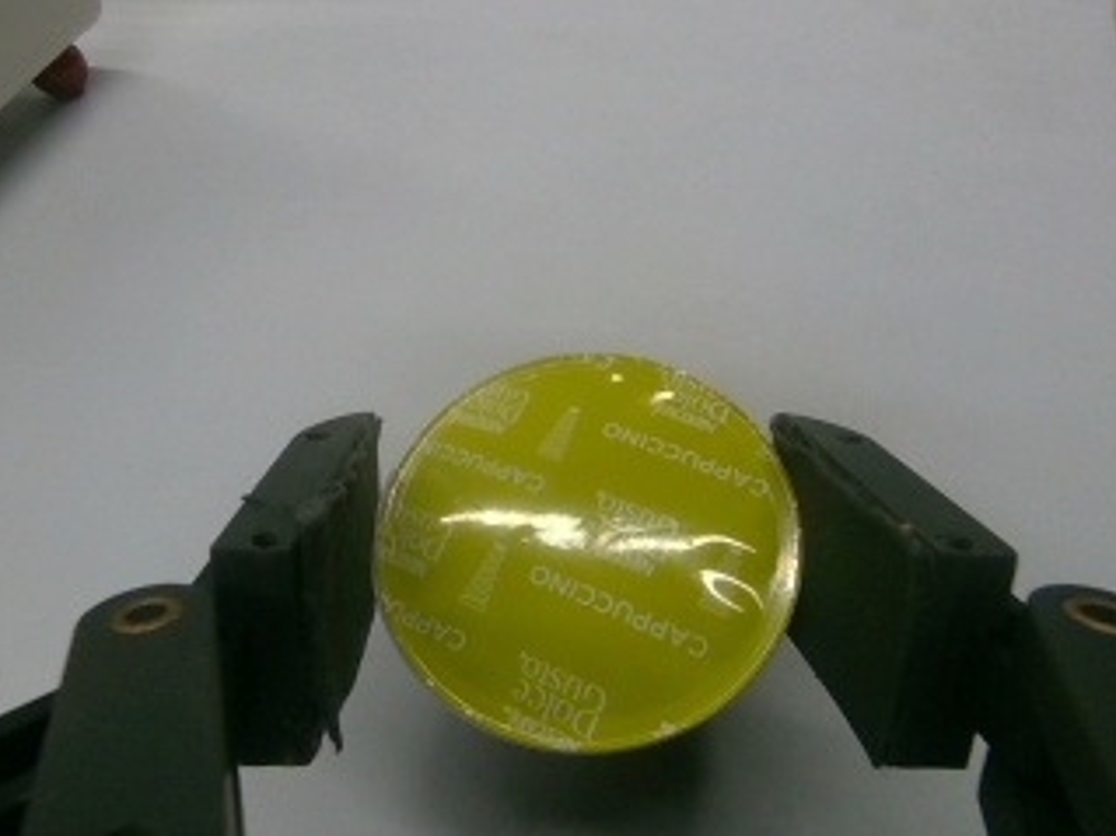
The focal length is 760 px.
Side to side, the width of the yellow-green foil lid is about 46 millimetres.
